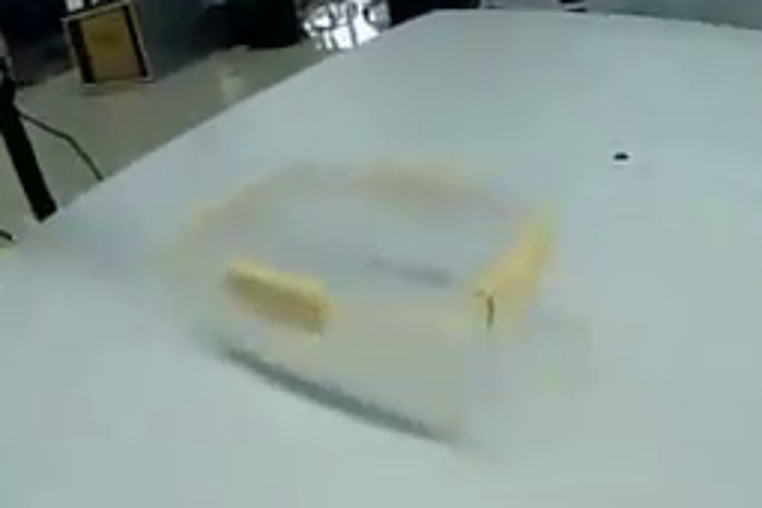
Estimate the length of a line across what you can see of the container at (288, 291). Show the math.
True size ~ 13.0 cm
Opposite edges: (309, 389), (392, 168)
Size in the image = sqrt((392 - 309)**2 + (389 - 168)**2) = 236 px
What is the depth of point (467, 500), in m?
0.246
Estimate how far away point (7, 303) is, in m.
0.455
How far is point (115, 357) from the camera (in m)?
0.368
